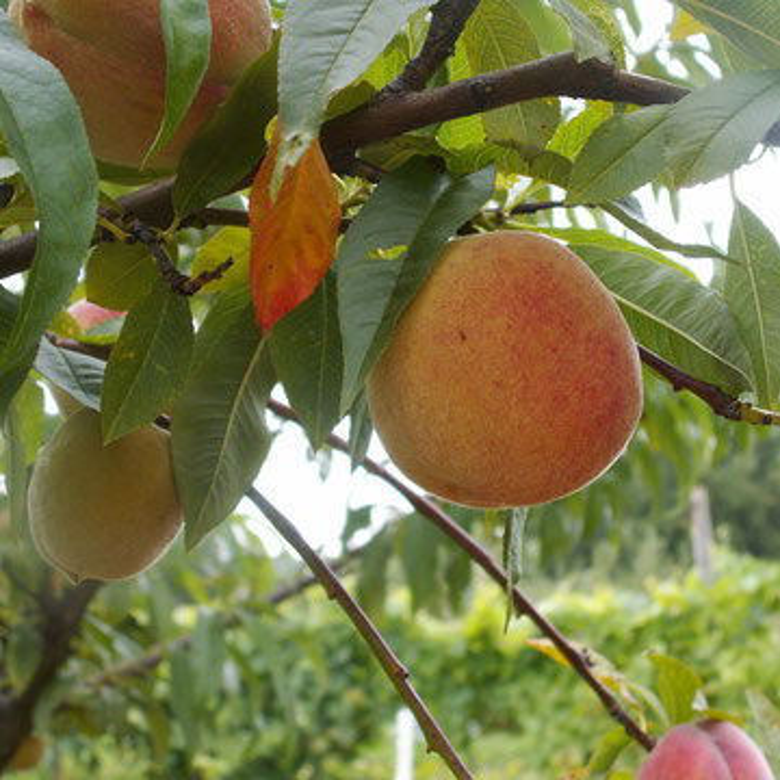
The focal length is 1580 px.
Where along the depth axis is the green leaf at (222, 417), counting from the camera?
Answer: 420 mm.
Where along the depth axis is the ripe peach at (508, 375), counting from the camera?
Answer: 364 mm.
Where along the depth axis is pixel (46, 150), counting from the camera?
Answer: 312 mm.
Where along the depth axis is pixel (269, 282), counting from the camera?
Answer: 345 mm.
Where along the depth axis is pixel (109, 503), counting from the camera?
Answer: 467 mm.
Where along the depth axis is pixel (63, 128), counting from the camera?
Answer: 315 mm.
